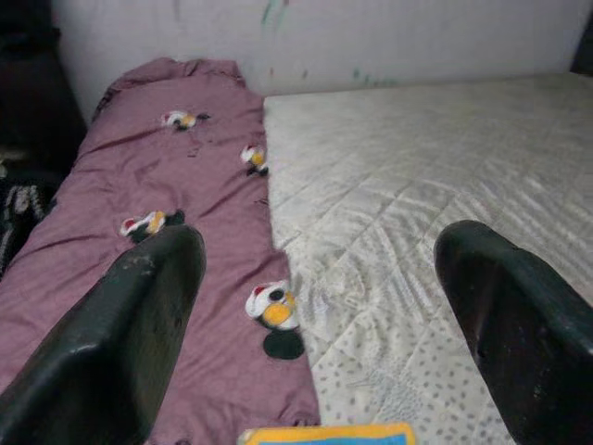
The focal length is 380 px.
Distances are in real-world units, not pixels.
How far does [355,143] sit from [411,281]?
1.692 feet

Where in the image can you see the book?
(324, 432)

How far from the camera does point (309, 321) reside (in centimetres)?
55.0

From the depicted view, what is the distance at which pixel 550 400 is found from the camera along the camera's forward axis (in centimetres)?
6.2

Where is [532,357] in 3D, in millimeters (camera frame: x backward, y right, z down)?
(-65, 40, 24)

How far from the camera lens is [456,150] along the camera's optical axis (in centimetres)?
96.1

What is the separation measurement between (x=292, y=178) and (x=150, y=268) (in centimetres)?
81.3

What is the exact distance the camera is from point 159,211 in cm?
72.8

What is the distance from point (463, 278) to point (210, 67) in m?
1.290

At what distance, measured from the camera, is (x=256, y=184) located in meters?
0.820

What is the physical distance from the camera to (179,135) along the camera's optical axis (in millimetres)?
1004

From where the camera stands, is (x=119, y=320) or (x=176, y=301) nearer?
(x=119, y=320)

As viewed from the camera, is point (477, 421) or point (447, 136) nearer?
point (477, 421)

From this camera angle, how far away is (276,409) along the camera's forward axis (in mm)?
430

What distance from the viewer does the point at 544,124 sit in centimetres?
108.0

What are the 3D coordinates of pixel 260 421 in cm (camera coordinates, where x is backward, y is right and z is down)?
(-41.2, -4.3, 21.9)

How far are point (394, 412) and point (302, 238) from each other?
341 mm

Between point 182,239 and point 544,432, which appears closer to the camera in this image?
point 544,432
